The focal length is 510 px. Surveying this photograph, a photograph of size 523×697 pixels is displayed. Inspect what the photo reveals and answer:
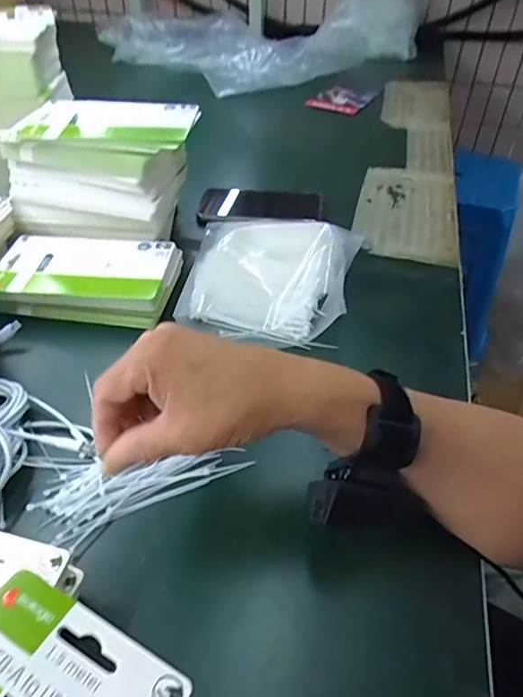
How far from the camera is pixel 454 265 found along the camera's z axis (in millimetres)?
593

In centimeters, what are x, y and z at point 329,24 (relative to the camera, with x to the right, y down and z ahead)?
(16.0, -76.9, 121.2)

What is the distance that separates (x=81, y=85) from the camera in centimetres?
109.0

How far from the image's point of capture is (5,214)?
0.555 meters

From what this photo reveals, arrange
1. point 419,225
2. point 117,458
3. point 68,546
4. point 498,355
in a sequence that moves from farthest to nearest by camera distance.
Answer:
point 498,355, point 419,225, point 68,546, point 117,458

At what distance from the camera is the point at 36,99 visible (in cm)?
59.7

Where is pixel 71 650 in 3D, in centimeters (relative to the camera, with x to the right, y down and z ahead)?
(-8.5, 13.5, 22.8)

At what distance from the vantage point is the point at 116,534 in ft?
1.222

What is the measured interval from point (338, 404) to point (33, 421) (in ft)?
0.911

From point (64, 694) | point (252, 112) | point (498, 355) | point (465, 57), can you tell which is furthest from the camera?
point (498, 355)

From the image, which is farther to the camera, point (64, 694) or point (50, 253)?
point (50, 253)

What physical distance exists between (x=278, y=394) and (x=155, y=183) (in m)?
0.352

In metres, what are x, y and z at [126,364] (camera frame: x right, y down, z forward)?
(-0.080, 0.009, 0.303)

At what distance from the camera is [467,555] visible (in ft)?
1.126

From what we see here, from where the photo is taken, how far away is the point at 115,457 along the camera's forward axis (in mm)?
315

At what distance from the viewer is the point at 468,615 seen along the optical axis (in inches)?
12.50

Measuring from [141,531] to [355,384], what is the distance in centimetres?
19.3

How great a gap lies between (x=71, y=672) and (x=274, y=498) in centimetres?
20.9

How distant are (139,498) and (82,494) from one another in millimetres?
41

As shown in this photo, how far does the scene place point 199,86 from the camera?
105.1 cm

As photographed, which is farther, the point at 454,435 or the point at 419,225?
the point at 419,225

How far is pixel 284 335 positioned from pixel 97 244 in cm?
23.7

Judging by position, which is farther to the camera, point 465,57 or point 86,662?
point 465,57
